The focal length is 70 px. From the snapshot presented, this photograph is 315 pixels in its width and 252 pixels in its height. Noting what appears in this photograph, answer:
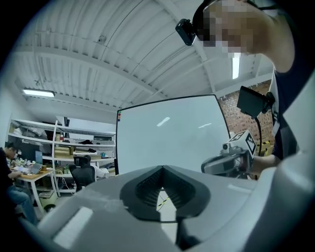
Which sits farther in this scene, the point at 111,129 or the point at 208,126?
the point at 111,129

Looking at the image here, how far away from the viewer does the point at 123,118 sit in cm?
75.4

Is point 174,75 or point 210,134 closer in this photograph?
point 210,134

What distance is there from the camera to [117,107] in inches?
96.86

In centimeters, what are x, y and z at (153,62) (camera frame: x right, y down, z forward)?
(-11.0, -128.0, 120.0)

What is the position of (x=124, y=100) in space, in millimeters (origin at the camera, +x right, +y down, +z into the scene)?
(-1133, -858, 2196)

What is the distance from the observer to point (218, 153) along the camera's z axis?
0.523 meters

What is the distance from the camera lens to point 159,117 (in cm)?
69.0

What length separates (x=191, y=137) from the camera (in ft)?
1.967

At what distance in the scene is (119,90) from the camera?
1.741 m

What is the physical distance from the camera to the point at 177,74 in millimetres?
1516

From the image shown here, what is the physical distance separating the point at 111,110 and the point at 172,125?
2.549 metres

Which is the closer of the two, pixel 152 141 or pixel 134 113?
pixel 152 141

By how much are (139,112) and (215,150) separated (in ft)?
2.587

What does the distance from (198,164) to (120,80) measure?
6.850 ft

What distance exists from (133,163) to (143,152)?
6.05 inches

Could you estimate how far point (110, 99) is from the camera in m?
2.026

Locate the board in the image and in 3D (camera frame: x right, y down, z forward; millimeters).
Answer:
(167, 133), at (72, 53, 644)
